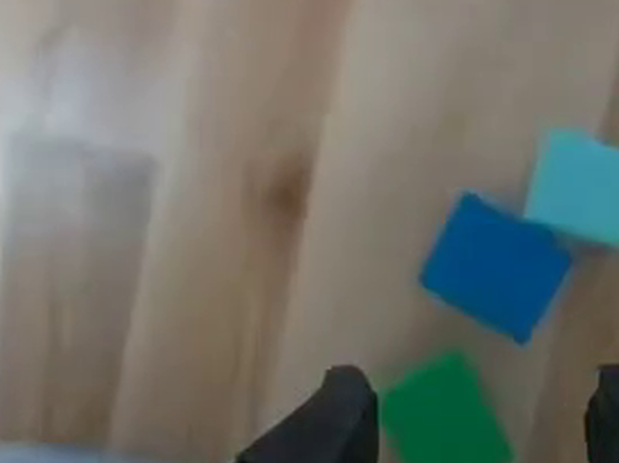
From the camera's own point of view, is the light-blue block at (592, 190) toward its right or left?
right

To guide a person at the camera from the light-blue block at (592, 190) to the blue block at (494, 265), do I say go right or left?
left

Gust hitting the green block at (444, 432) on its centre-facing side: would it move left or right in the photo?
right

